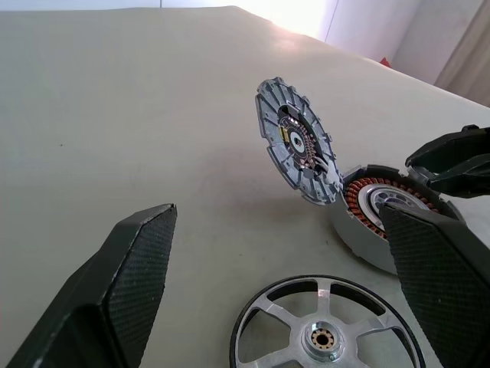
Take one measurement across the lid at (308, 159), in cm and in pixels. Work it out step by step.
Real size ≈ 9.1 cm
Opposite edges: (262, 83), (334, 201)
Size in pixels = √((334 − 262)² + (201 − 83)²) = 138 px
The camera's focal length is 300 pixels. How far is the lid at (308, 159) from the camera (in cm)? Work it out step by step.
Distance = focal length × real size / size in pixels = 300 × 9.1 / 138 = 19.8 cm
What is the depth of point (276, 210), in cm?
23.8
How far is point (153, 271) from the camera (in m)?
0.080
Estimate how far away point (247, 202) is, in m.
0.238
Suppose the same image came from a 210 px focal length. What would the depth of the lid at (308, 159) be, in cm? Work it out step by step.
Distance = focal length × real size / size in pixels = 210 × 9.1 / 138 = 13.8 cm
